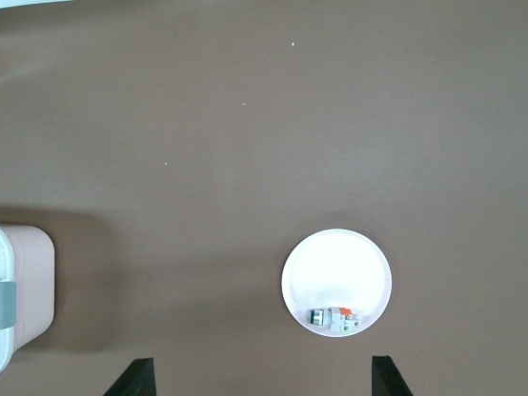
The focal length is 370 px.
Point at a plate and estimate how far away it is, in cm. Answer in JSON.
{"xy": [337, 270], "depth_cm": 63.4}
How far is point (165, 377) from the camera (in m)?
0.662
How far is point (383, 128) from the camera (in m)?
0.618
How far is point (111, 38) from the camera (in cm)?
62.4
